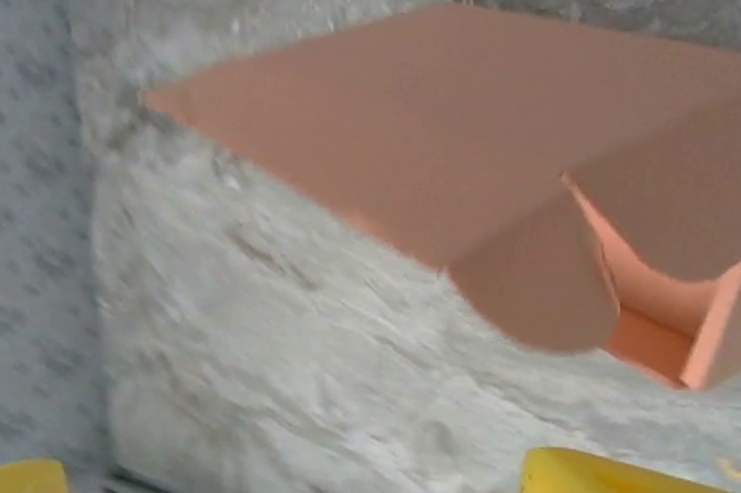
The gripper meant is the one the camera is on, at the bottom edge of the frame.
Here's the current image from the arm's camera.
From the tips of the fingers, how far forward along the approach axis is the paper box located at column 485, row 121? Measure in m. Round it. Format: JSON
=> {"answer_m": 0.11}
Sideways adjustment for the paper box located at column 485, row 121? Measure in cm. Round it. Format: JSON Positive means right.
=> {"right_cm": 5}
